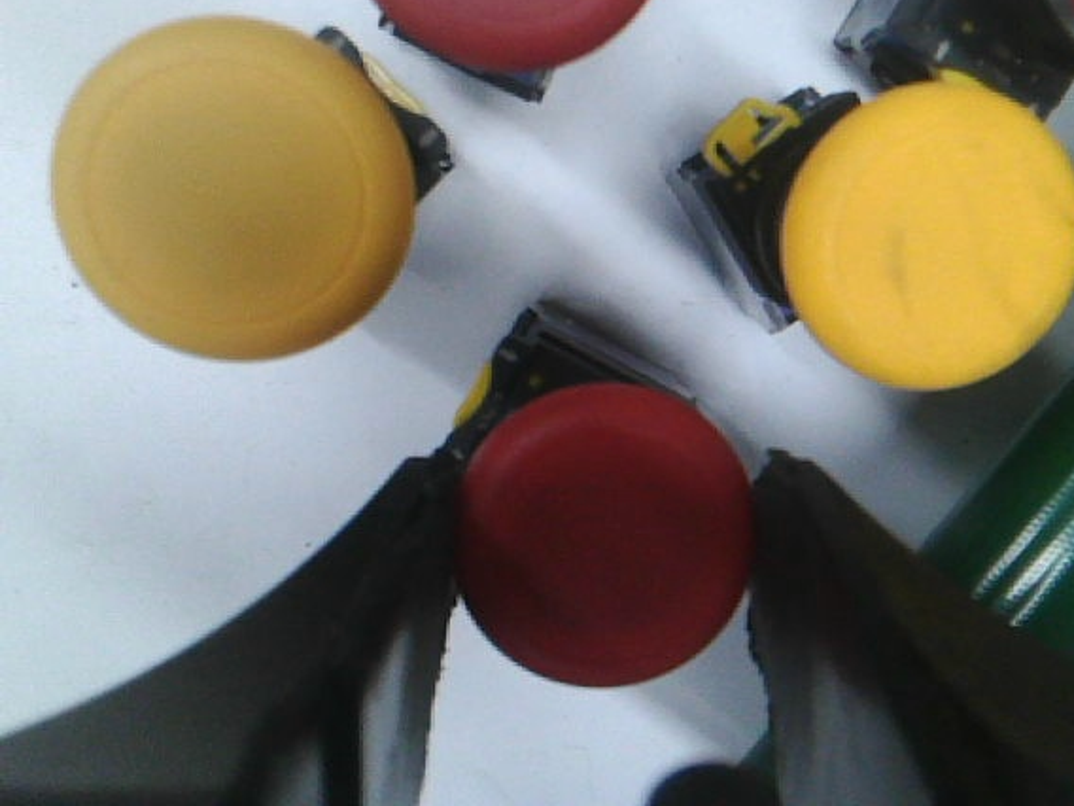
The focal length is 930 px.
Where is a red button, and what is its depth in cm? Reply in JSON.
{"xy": [600, 530], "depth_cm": 11.9}
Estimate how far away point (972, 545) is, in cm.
13.4
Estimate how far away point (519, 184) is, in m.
0.180
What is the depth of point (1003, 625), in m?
0.082
